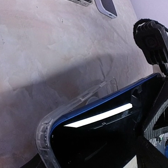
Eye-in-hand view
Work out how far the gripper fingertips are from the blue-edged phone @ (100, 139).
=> 1.8 centimeters from the fingertips.
